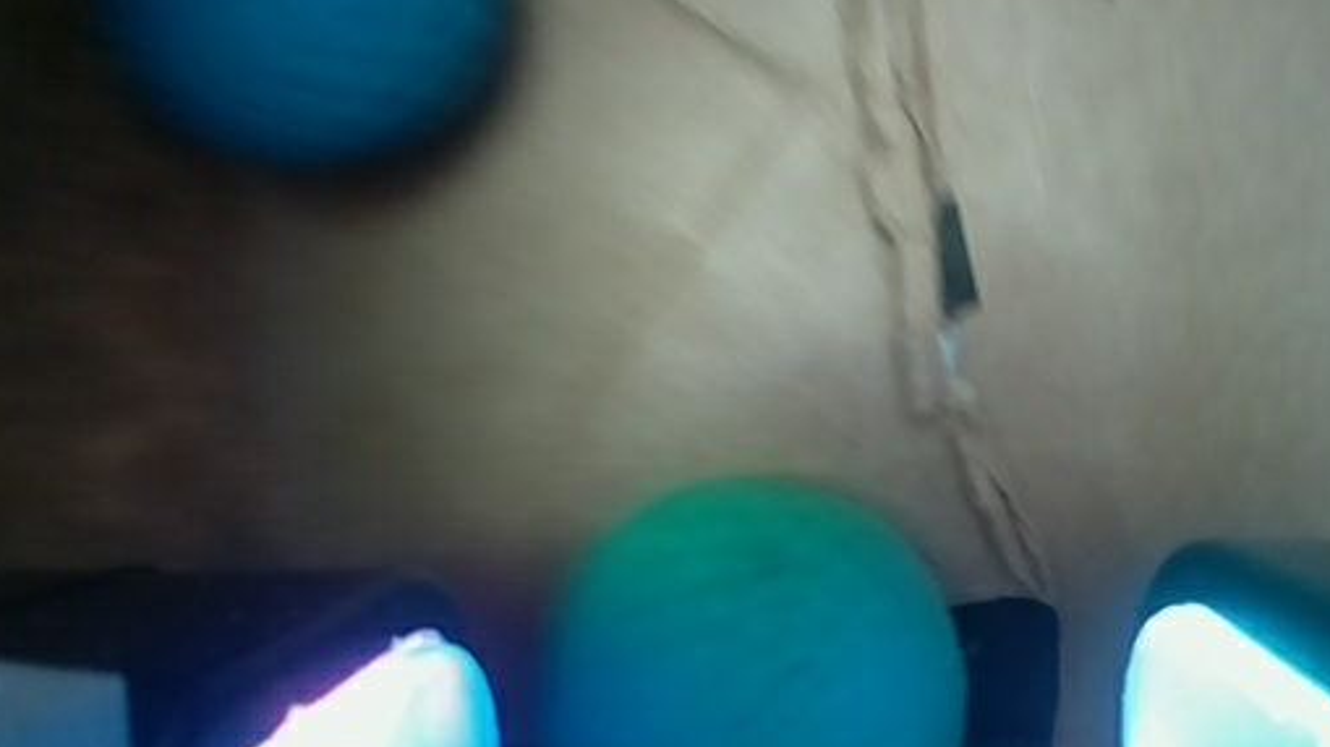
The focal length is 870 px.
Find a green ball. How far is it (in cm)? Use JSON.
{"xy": [753, 711], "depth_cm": 7.5}
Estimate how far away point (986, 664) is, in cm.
10.5
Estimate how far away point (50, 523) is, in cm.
9.4
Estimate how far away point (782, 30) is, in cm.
10.6
